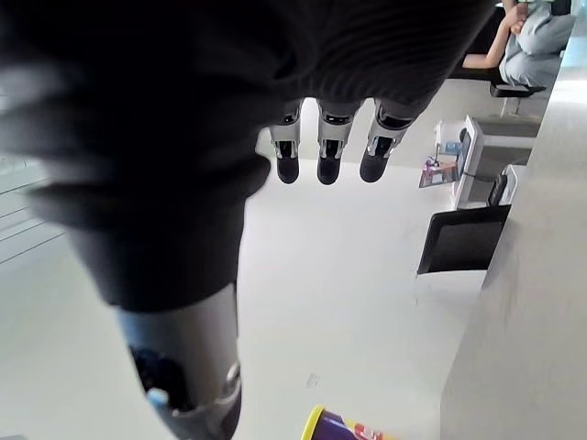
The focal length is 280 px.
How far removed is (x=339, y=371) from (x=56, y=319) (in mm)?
1144

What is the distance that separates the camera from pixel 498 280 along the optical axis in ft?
1.850

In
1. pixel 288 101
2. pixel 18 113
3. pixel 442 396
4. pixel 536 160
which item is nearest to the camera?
pixel 18 113

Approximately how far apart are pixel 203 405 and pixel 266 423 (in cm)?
87.2

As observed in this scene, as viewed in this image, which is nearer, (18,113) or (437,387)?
(18,113)

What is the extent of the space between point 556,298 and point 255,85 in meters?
0.443

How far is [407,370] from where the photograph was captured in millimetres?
899

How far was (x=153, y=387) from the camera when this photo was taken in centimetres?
7.2

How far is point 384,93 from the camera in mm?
78

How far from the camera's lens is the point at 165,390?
0.072 m

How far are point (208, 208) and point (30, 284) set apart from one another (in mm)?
1759

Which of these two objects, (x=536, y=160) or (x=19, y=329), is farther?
(x=19, y=329)

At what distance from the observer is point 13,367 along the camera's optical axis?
97.4cm

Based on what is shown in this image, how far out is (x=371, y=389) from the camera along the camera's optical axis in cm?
85.8

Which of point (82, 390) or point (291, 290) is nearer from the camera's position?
point (82, 390)

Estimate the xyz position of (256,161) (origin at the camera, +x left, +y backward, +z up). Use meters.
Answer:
(0.006, -0.063, 0.016)

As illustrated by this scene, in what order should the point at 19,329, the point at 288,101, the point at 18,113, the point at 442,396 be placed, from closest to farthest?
the point at 18,113
the point at 288,101
the point at 442,396
the point at 19,329

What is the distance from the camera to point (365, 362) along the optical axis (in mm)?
930

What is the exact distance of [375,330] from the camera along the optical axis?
1.035 m

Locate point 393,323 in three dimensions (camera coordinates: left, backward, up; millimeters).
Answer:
(-411, -1062, -352)

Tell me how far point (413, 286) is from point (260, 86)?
4.355 ft

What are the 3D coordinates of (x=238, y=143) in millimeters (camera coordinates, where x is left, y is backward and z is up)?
(9, -57, 18)

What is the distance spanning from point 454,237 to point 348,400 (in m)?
0.594
